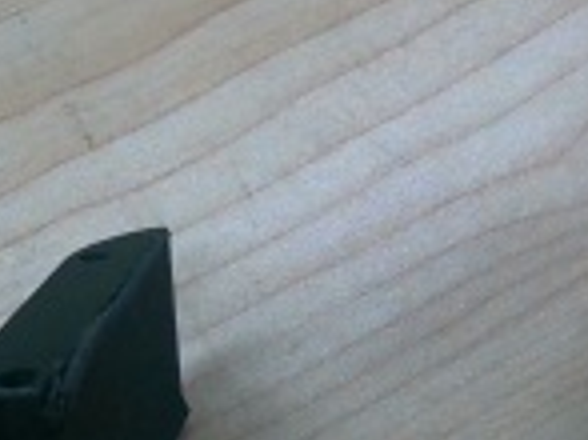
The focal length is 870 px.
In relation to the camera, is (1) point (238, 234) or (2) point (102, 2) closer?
(1) point (238, 234)

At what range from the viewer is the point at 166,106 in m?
0.133

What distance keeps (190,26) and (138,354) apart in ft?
0.239

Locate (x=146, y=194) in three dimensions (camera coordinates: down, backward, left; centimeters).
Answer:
(-0.3, -12.5, 2.0)

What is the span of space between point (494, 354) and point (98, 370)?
5.5cm

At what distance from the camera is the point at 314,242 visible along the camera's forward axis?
11.9 cm

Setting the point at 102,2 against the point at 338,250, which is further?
the point at 102,2

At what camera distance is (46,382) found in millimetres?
67

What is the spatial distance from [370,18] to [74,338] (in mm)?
84

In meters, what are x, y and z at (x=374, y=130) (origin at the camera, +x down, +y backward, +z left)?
(-0.013, -0.128, -0.012)

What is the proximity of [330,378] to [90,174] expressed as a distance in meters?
0.046

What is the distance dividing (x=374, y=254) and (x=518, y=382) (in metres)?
0.026

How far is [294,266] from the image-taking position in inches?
4.61

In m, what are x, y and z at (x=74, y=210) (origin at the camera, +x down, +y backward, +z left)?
(-0.001, -0.124, 0.030)

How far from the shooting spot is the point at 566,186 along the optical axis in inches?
4.77

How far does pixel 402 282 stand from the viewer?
0.376 feet

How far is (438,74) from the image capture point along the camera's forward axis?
0.133m

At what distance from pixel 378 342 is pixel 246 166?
3.3 centimetres

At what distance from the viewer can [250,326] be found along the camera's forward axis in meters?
0.113

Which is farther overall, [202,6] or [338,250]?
[202,6]

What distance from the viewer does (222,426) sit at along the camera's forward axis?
0.106 metres
